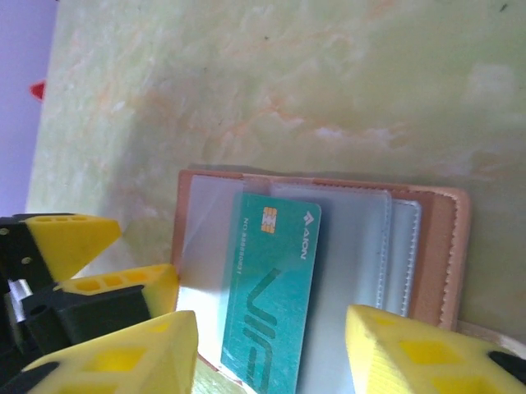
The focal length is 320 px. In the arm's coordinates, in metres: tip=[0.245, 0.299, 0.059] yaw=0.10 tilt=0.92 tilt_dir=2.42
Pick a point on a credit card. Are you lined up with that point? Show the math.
Credit card: pixel (274, 230)
Spot straight below the gripper: (345, 304)
Gap right in the picture: about -0.027 m
Gap up in the picture: about 0.031 m
Picture right, in the arm's axes = (cos(yaw), sin(yaw)) = (cos(0.10), sin(0.10)) = (0.995, 0.100)
Picture up, in the arm's axes = (-sin(yaw), cos(yaw)) = (-0.100, 0.995)
Move = gap right * picture right + gap up * picture up = -0.027 * (0.995, 0.100) + 0.031 * (-0.100, 0.995) = (-0.030, 0.028) m
New position = tip + move = (0.245, 0.299) + (-0.030, 0.028) = (0.215, 0.327) m
Distance to move = sqrt((-0.030)^2 + 0.028^2) = 0.041 m
Lined up (within 0.02 m)? 0.041 >= 0.02, so no
